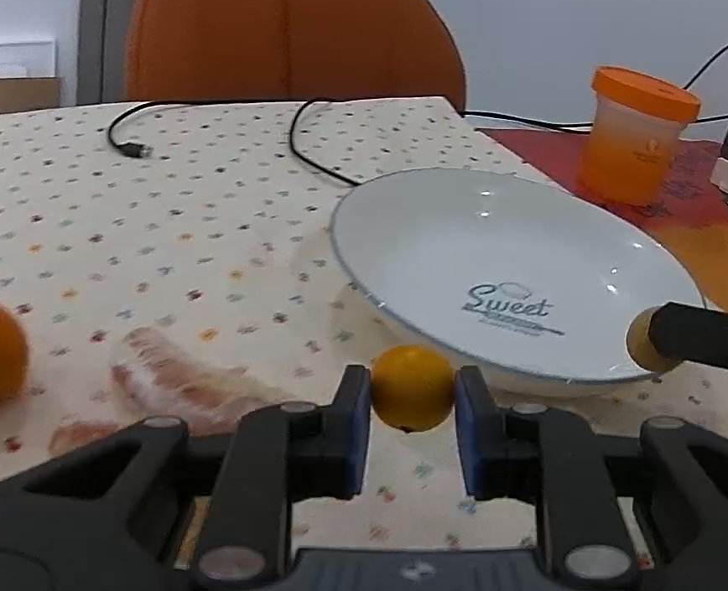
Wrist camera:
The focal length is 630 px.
Between pixel x=199, y=174 and pixel x=426, y=93, the lens is nearest to pixel x=199, y=174.
The distance between the camera and pixel x=469, y=92 comes out to 1.418 metres.
Pixel x=205, y=27 has a depth from the camera of 0.607 metres.
